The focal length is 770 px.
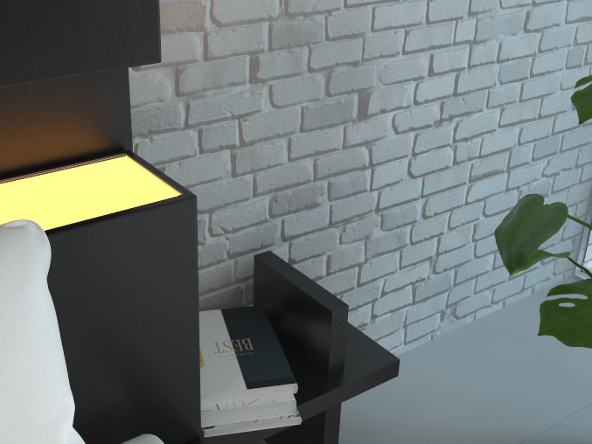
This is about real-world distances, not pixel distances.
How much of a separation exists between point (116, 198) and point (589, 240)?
1771mm

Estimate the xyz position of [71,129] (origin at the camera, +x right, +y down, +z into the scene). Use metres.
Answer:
(-0.35, -0.14, 1.16)

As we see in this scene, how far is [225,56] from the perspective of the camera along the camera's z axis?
4.52ft

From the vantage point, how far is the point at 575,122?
2.17 metres

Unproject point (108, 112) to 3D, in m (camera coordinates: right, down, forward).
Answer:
(-0.29, -0.17, 1.19)

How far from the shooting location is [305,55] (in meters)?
1.49

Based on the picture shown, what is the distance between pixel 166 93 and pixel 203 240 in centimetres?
32

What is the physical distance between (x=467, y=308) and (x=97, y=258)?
1.39m

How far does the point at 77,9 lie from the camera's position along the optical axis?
983mm

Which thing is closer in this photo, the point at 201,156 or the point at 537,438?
the point at 201,156

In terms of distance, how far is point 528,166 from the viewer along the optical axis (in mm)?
2107

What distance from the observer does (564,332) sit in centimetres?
150

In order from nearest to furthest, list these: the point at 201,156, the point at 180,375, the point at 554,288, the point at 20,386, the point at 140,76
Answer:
the point at 20,386
the point at 180,375
the point at 140,76
the point at 201,156
the point at 554,288

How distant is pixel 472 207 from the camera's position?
2.02m

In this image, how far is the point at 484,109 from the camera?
1.90m

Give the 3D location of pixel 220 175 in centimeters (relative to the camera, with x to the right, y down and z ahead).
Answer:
(-14, -9, 148)

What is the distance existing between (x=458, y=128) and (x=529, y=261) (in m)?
0.40

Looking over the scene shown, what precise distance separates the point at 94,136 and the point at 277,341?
0.52 meters

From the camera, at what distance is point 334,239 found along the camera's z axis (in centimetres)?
174

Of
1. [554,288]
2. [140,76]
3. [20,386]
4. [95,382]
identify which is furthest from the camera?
[554,288]

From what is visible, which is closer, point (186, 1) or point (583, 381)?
point (186, 1)

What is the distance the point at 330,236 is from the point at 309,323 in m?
0.30

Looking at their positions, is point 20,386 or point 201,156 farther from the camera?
point 201,156
